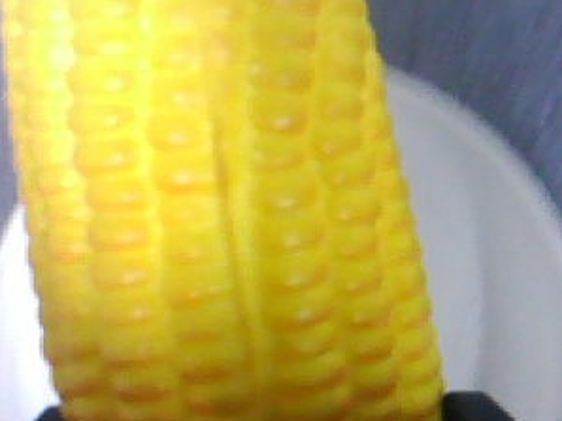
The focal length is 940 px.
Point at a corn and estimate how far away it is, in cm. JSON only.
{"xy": [223, 248], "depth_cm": 9.0}
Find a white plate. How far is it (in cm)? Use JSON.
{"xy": [504, 270], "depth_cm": 26.8}
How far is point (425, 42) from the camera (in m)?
0.297
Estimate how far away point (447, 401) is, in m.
0.106
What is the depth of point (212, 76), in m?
0.090
